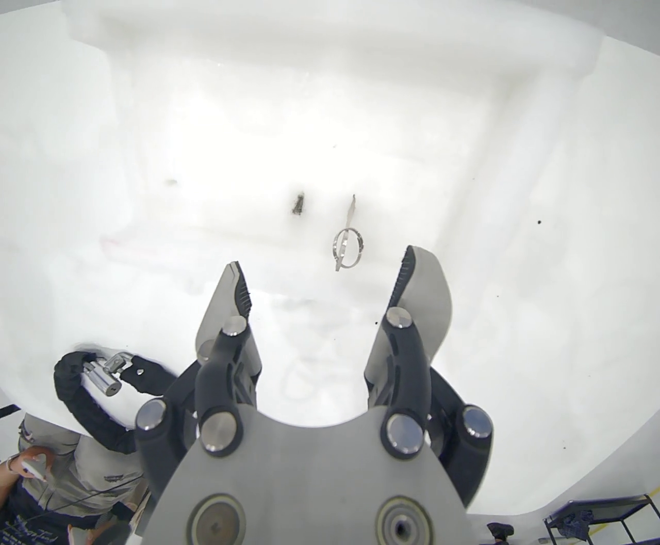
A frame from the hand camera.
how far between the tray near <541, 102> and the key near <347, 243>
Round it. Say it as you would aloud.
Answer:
fifteen centimetres
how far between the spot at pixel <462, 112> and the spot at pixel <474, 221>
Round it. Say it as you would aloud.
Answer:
seven centimetres
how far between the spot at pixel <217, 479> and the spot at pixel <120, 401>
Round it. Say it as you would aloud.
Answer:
forty-three centimetres
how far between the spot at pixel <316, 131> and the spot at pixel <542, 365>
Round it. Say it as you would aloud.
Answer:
thirty centimetres
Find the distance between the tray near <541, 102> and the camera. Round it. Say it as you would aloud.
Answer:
thirteen centimetres
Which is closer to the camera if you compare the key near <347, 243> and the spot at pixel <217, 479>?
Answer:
the spot at pixel <217, 479>
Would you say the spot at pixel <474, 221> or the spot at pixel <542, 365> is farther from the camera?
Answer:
the spot at pixel <542, 365>
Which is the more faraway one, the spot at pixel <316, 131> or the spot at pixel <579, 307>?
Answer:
the spot at pixel <579, 307>
